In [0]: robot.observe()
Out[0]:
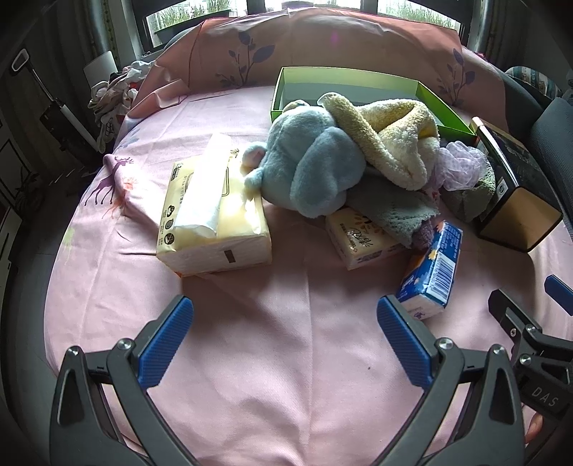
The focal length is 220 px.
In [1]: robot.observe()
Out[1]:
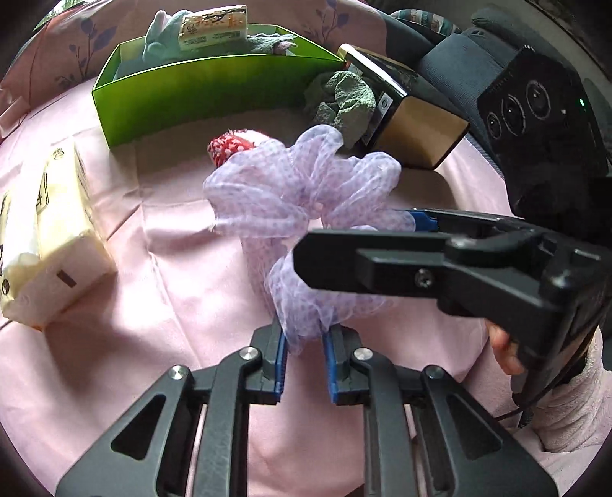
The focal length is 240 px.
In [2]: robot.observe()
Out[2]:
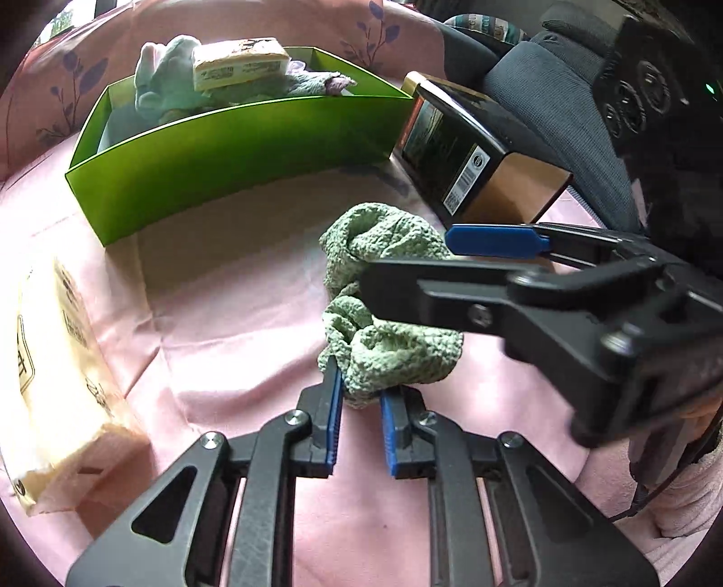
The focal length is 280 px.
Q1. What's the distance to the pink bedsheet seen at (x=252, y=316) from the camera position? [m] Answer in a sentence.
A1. From the viewpoint of this photo, the pink bedsheet seen at (x=252, y=316) is 0.139 m away.

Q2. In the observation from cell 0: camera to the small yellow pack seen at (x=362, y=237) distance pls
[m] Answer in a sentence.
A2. The depth of the small yellow pack seen at (x=362, y=237) is 0.167 m.

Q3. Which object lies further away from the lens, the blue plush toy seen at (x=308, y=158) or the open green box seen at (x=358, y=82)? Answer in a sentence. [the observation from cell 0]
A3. Of the pair the blue plush toy seen at (x=308, y=158) and the open green box seen at (x=358, y=82), the one farther out is the open green box.

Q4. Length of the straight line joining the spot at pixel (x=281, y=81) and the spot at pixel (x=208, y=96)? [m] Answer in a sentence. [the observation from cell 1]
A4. The distance separating the spot at pixel (x=281, y=81) and the spot at pixel (x=208, y=96) is roughly 0.079 m.

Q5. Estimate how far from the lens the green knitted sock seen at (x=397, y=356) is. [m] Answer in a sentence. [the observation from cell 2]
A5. The green knitted sock seen at (x=397, y=356) lies at roughly 0.087 m from the camera.

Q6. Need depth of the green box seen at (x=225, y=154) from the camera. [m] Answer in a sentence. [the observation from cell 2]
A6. The z-distance from the camera to the green box seen at (x=225, y=154) is 0.148 m.

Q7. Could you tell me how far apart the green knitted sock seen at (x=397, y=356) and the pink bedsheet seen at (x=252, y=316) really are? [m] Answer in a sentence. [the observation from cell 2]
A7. The distance of the green knitted sock seen at (x=397, y=356) from the pink bedsheet seen at (x=252, y=316) is about 0.088 m.

